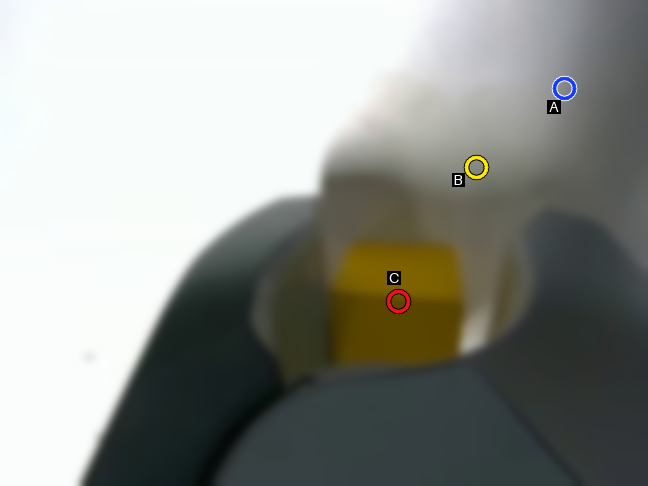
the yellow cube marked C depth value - 0.124 m
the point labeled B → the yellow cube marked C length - 0.057 m
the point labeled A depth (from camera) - 0.129 m
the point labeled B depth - 0.144 m
